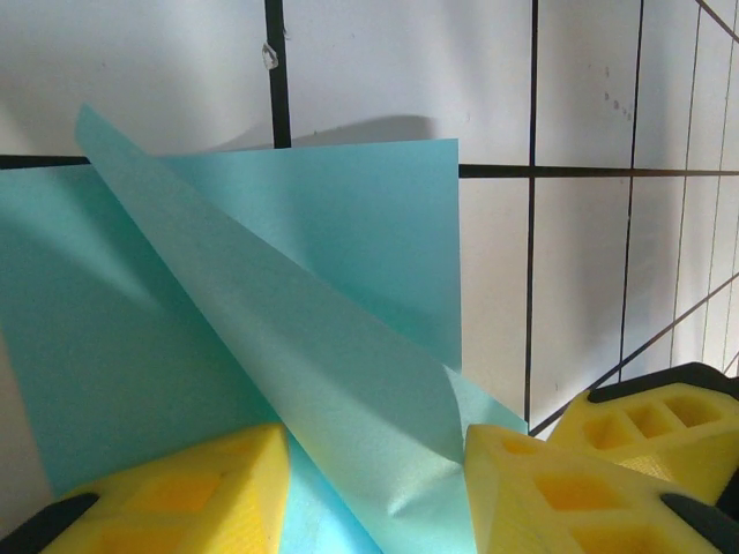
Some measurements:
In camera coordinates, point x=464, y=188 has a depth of 5.2 inches.
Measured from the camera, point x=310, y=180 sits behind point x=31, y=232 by 1.2 inches.
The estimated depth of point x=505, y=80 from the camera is 5.5 inches.
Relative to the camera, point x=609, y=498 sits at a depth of 2.6 inches.
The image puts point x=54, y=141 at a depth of 2.6 inches.
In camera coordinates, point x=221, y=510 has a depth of 2.4 inches.
